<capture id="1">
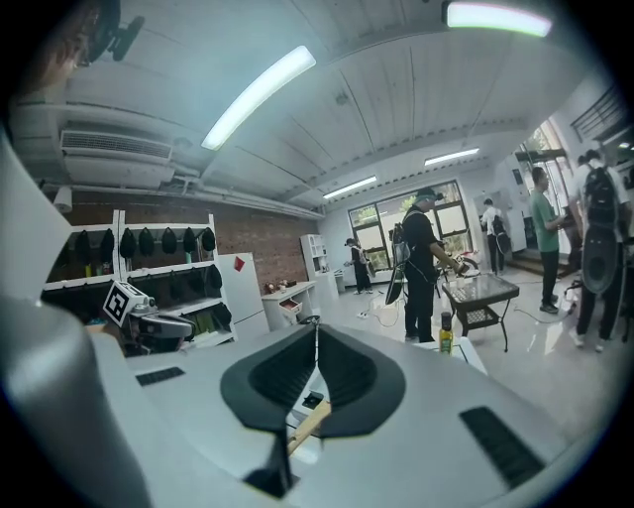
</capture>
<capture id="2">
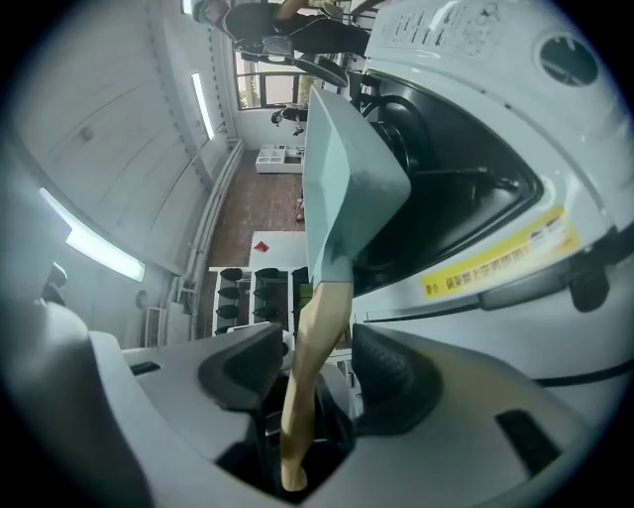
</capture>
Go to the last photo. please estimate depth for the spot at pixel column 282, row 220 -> 2.76 m
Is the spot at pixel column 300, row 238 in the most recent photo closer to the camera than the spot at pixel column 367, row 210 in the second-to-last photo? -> yes
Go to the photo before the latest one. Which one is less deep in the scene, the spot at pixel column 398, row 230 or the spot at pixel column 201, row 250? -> the spot at pixel column 398, row 230
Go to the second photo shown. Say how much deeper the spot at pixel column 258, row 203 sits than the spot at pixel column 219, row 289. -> 1.40 m
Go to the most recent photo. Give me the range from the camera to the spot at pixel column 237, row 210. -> 2.72 m
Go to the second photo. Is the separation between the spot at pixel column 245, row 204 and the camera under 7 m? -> yes
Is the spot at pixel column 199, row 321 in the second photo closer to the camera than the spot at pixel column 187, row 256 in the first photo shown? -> no
